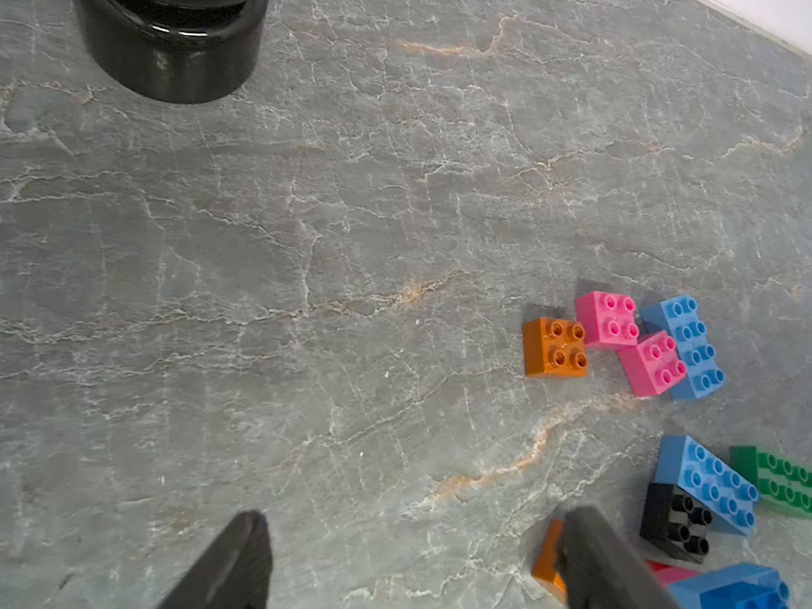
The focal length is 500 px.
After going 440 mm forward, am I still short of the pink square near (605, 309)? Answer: No
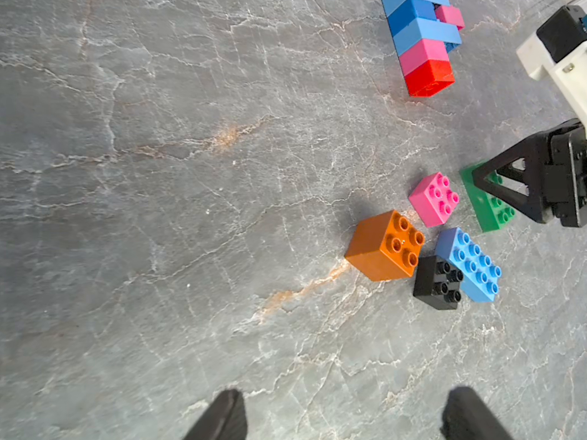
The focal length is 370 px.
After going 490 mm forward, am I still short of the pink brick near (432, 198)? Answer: No
